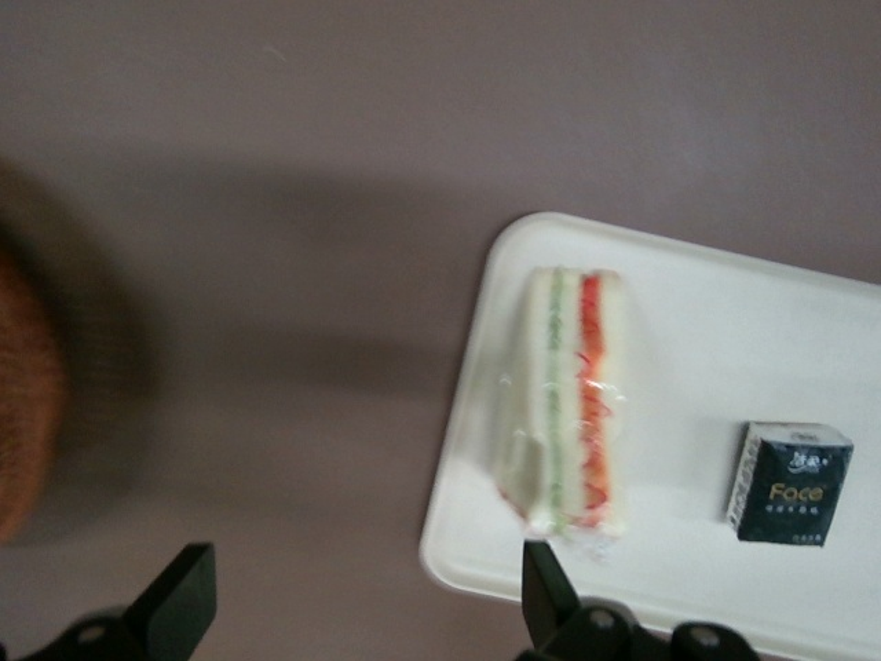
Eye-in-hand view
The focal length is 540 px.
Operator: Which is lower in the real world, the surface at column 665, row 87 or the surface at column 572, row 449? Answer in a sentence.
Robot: It's the surface at column 665, row 87.
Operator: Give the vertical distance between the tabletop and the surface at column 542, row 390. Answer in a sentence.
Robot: Its height is 4.7 centimeters.
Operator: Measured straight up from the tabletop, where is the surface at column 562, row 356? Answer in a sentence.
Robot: It's 3.5 centimeters up.
